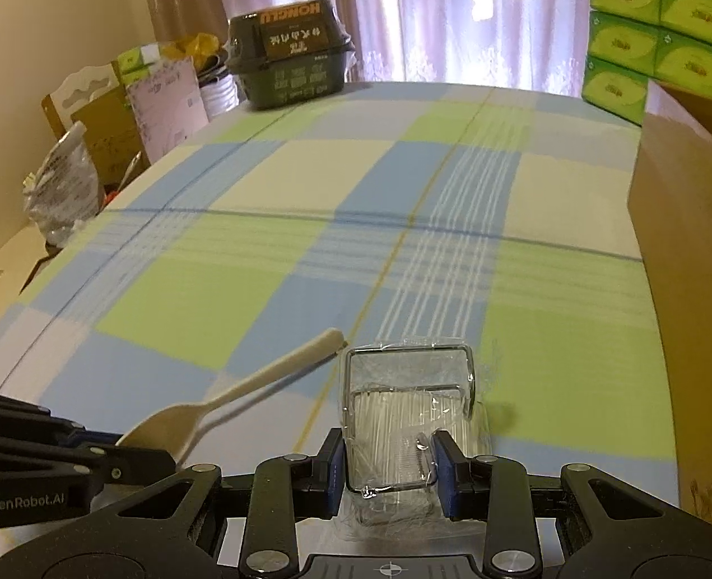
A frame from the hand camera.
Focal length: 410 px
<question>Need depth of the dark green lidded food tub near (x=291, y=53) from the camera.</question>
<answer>23.2in</answer>
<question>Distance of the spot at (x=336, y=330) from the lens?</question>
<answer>9.8in</answer>
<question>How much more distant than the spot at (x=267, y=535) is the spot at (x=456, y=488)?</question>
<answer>1.2in</answer>
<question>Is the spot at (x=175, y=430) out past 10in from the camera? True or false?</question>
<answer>false</answer>
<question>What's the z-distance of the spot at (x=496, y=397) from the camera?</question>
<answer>8.2in</answer>
